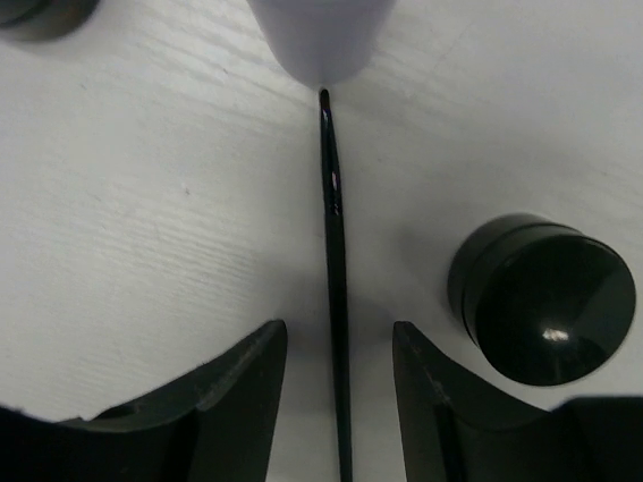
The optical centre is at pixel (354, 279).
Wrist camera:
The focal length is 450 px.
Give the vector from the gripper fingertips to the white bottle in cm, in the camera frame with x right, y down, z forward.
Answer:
(-0.5, -6.6, -5.7)
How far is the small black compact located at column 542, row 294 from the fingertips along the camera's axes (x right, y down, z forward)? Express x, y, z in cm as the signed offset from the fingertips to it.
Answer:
(5.5, -1.3, -3.3)
